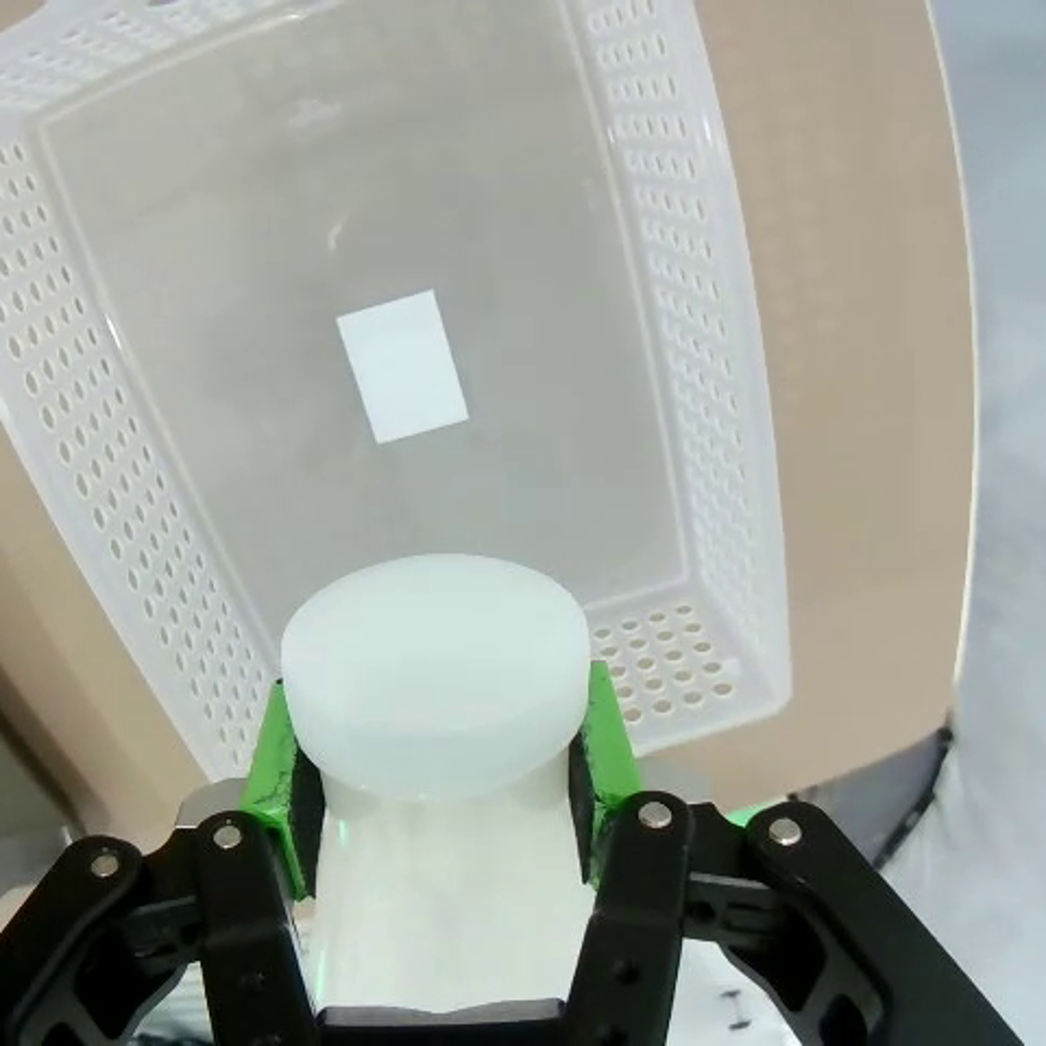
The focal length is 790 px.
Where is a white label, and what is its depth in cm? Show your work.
Pixel: (404, 367)
Edges: (384, 303), (423, 432)
Apparent size = sqrt((423 - 384)**2 + (432 - 303)**2) = 135 px
Real size ~ 5.1 cm
Depth = focal length * real size / apparent size = 790 * 5.1 / 135 = 29.8 cm
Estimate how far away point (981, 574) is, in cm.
119.7
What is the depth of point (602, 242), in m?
0.26
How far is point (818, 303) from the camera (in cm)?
27.5
